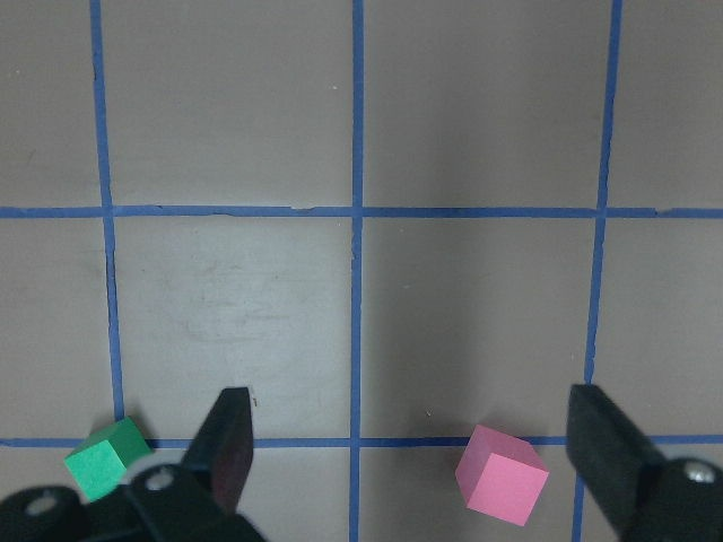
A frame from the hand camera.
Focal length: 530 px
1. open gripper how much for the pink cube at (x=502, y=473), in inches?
3.3
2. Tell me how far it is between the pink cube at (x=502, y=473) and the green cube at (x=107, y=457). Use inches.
14.4
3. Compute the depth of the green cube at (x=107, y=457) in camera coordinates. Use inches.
19.2
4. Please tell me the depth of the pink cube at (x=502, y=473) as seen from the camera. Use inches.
19.2
